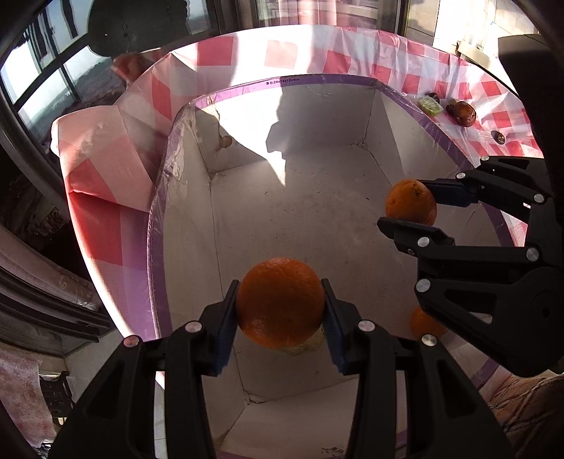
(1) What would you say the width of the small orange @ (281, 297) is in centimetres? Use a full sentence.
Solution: To grasp the small orange @ (281, 297), the gripper must open about 4.0 cm.
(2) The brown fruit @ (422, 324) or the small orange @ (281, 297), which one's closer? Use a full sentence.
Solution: Depth-wise, of the small orange @ (281, 297) and the brown fruit @ (422, 324), the nearer is the small orange.
